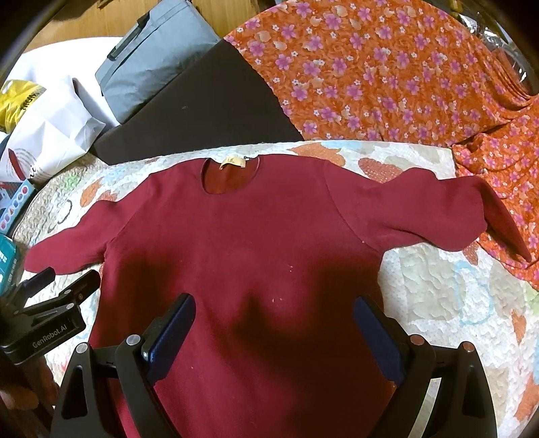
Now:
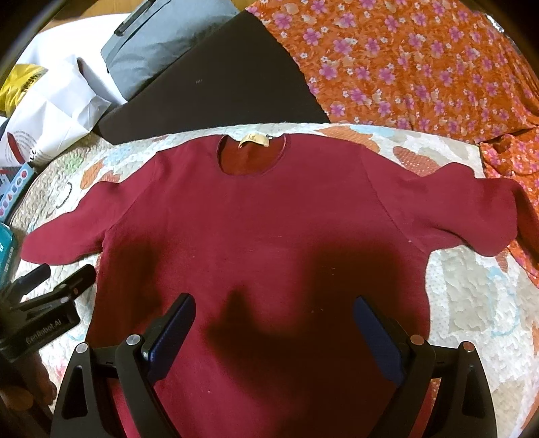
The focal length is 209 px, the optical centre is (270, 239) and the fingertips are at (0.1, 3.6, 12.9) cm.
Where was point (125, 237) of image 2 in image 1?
[124, 248]
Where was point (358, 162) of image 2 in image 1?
[321, 176]
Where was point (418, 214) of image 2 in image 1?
[373, 217]
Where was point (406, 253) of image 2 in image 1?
[360, 252]
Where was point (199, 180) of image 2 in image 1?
[185, 199]
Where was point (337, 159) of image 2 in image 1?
[302, 175]
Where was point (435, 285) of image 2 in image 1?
[391, 279]
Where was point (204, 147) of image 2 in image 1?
[190, 170]
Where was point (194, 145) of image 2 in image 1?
[181, 168]
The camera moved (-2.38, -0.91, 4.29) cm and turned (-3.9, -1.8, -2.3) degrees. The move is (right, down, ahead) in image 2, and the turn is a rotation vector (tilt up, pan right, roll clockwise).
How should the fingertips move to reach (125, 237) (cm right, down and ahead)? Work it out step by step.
Match in image 1: (124, 248)
Lens distortion: too large to triangulate
Depth by eye: about 21.0 cm
Right of the camera: about -17.9 cm
Down from the camera: about -0.2 cm
Offset = (right, down, depth) - fingertips = (-17.9, -0.2, 21.0) - (0.1, 3.6, 12.9) = (-18.0, -3.8, 8.1) cm
Is that point where the fingertips would close? no
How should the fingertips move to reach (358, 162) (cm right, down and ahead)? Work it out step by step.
Match in image 1: (321, 176)
Lens distortion: too large to triangulate
Depth by eye: about 23.2 cm
Right of the camera: about 11.0 cm
Down from the camera: about -9.6 cm
Offset = (right, down, depth) - fingertips = (11.0, -9.6, 23.2) - (0.1, 3.6, 12.9) = (10.9, -13.2, 10.3) cm
Is that point where the fingertips would close? no
